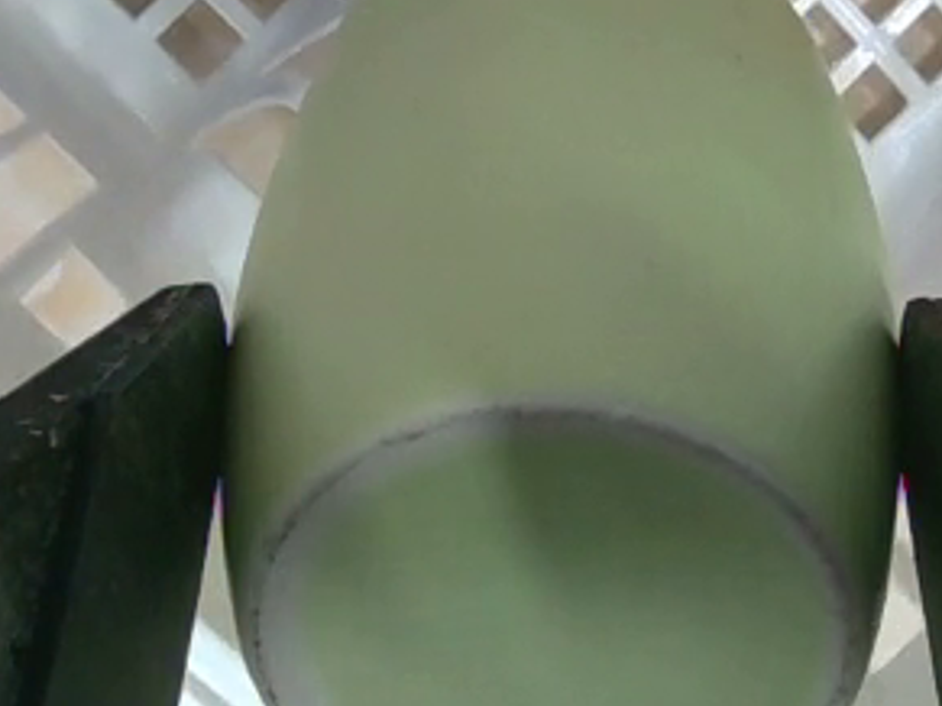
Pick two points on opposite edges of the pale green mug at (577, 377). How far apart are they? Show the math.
True size ≈ 6.3 cm
Endpoints: (234, 377), (891, 377)
Size in pixels = 891 - 234 = 657 px
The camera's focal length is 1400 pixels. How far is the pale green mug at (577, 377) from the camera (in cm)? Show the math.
Distance = focal length · true size / size in pixels = 1400 · 6.3 / 657 = 13.4 cm
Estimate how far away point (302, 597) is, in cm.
12.0
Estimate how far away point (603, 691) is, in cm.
12.1
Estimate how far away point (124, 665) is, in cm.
11.1
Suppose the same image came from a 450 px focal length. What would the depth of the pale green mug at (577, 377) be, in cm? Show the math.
Distance = focal length · true size / size in pixels = 450 · 6.3 / 657 = 4.3 cm
